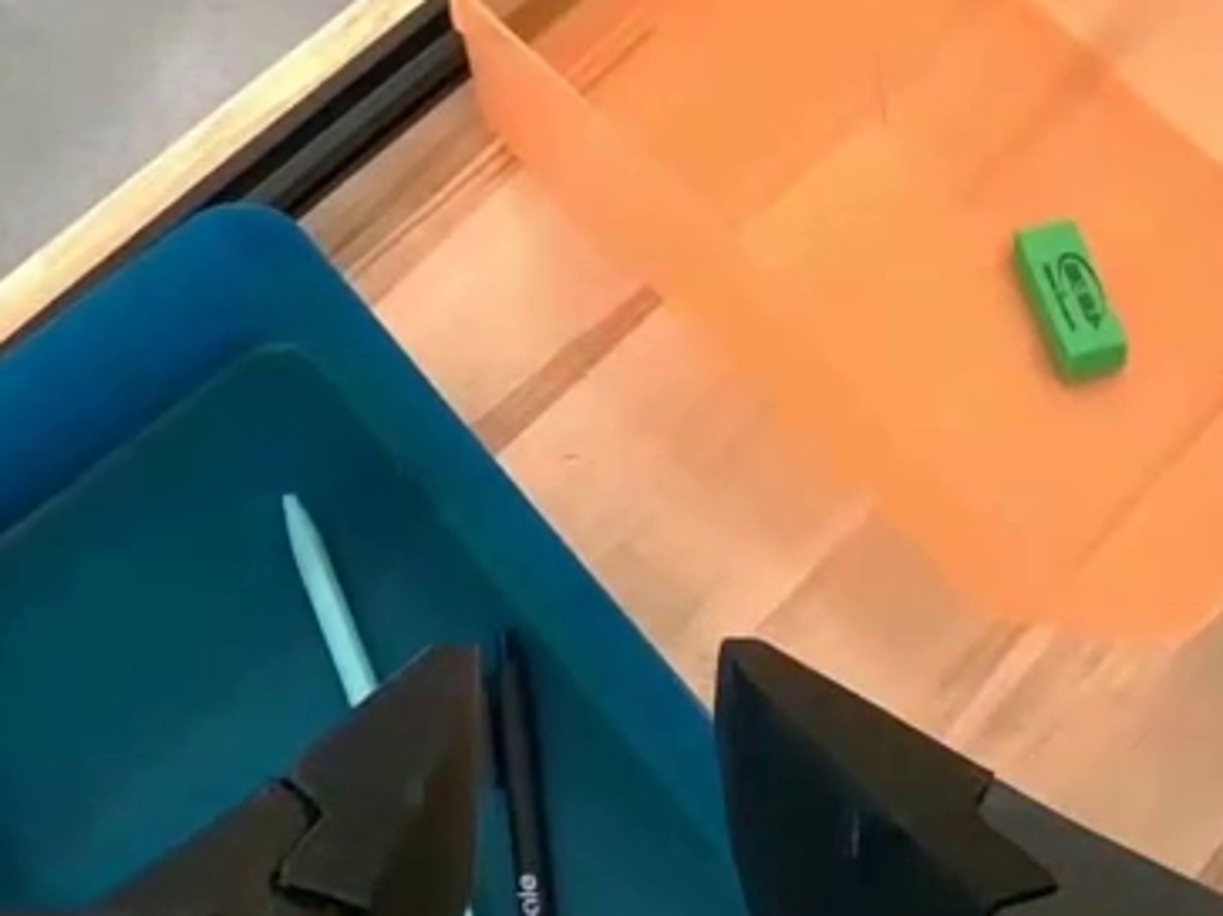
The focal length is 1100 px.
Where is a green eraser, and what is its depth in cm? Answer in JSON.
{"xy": [1059, 274], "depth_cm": 33.4}
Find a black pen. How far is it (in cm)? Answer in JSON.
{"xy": [520, 776], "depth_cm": 29.8}
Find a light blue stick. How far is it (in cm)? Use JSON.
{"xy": [318, 577], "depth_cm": 30.6}
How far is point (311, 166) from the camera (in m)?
0.328
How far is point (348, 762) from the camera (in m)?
0.077
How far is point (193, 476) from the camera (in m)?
0.316
